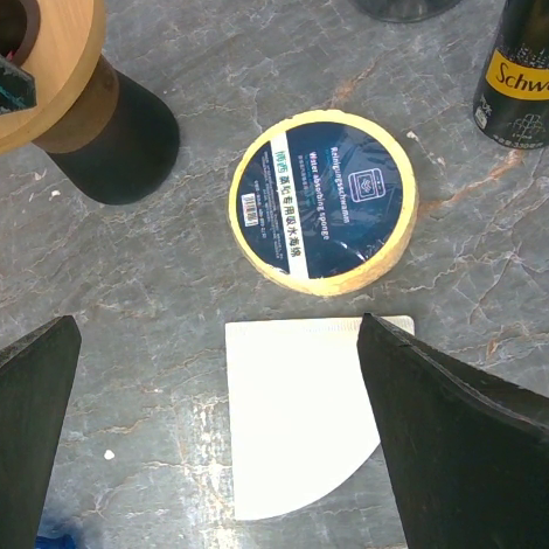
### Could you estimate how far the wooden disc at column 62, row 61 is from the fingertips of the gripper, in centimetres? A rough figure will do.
16 cm

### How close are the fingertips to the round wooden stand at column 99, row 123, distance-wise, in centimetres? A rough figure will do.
20 cm

